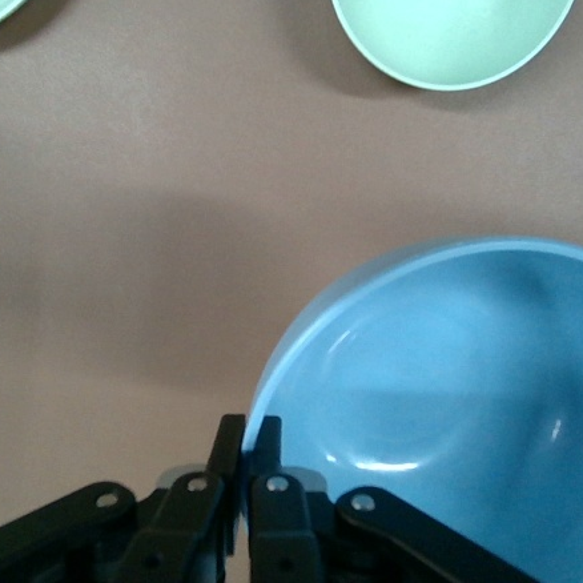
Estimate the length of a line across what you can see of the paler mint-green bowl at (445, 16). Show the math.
Physical size ≈ 12.0 cm
Edges: (338, 17), (565, 17)
Size in the image = 565 - 338 = 227 px
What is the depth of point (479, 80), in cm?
27.9
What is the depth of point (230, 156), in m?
0.345
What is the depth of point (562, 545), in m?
0.170
